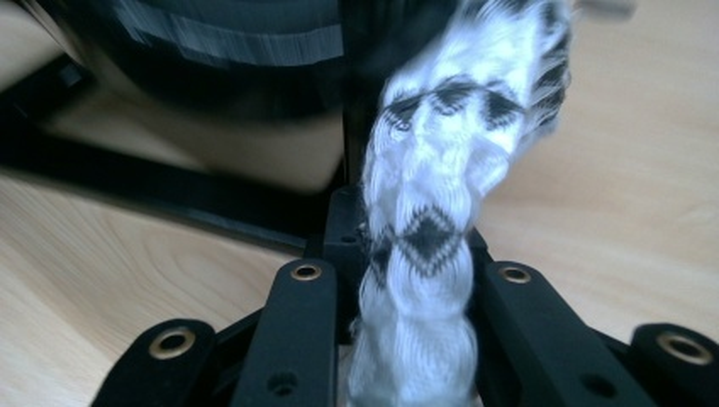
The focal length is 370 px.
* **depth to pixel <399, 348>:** 6.6 cm.
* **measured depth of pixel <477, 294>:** 7.8 cm.
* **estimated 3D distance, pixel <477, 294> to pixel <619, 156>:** 18.2 cm.
